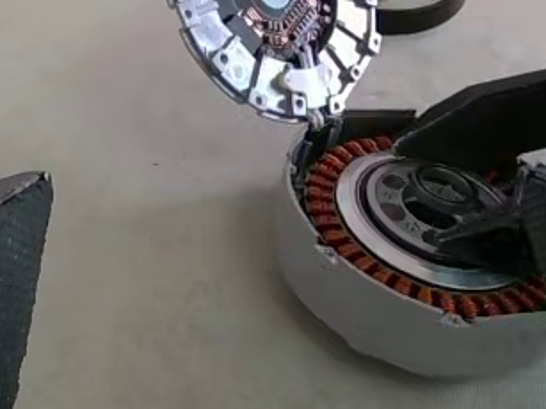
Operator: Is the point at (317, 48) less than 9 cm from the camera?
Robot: Nope.
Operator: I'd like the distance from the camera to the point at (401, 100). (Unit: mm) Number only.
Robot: 294
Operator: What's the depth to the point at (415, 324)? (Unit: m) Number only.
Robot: 0.182
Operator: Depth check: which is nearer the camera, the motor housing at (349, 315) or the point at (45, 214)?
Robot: point at (45, 214)
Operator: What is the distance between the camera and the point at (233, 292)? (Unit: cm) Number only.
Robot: 20.5
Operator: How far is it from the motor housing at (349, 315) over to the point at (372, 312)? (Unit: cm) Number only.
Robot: 0.8
